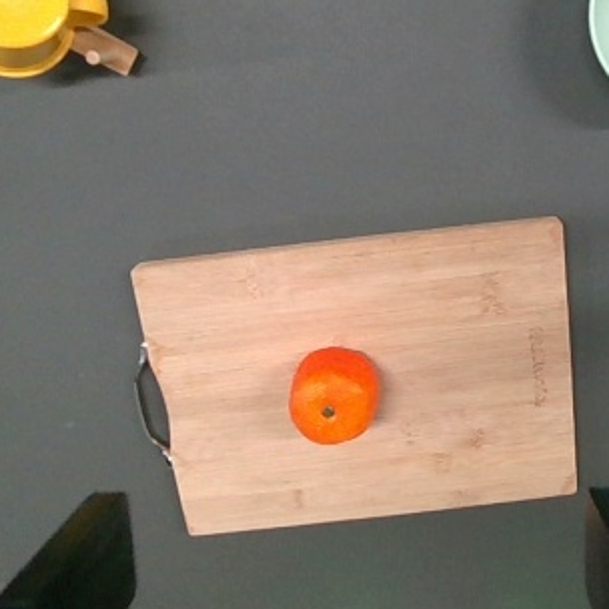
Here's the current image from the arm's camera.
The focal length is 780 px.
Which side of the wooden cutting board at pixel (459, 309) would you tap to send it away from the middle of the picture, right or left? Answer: left
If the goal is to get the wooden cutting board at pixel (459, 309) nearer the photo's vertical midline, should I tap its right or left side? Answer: right
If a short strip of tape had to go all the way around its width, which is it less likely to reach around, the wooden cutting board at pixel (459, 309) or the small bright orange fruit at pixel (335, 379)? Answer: the wooden cutting board
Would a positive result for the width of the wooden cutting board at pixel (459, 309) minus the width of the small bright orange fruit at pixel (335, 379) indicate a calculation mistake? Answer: no
